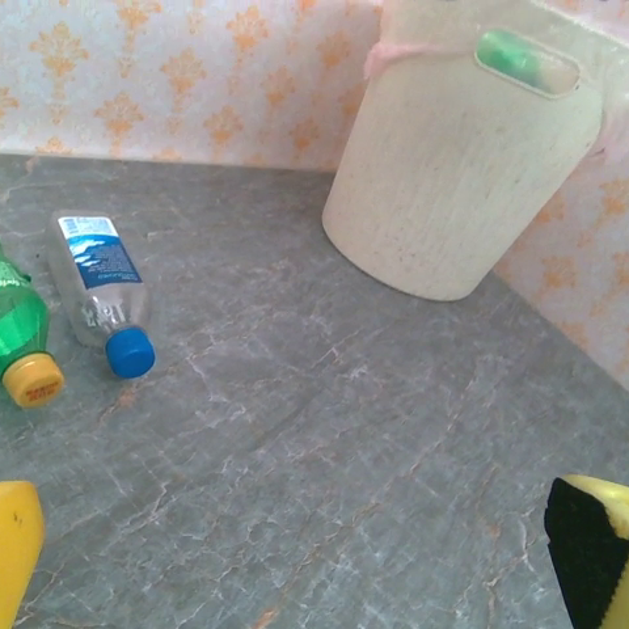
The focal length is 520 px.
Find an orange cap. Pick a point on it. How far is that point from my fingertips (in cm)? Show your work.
Where the fingertips would meet: at (289, 506), depth: about 9.4 cm
Orange cap: at (34, 379), depth: about 29.7 cm
Forward = object depth - fingertip depth = 29.7 - 9.4 = 20.3 cm
Right of the fingertips: about -14.5 cm
Down from the fingertips: about 0.2 cm
Straight-line distance = sqrt(forward^2 + right^2 + down^2) = sqrt(20.3^2 + (-14.5)^2 + 0.2^2) = 24.9 cm
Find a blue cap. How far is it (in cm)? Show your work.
Pixel: (130, 353)
Edge pixels: (122, 330), (138, 376)
Size in the image = sqrt((138 - 122)^2 + (376 - 330)^2) = 49 px
Real size: about 3.3 cm
Depth = focal length * real size / size in the image = 520 * 3.3 / 49 = 35.0 cm
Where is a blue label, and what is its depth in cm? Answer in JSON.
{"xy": [101, 258], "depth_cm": 37.5}
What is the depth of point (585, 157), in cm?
51.7
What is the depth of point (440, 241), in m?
0.548
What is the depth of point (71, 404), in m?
0.341
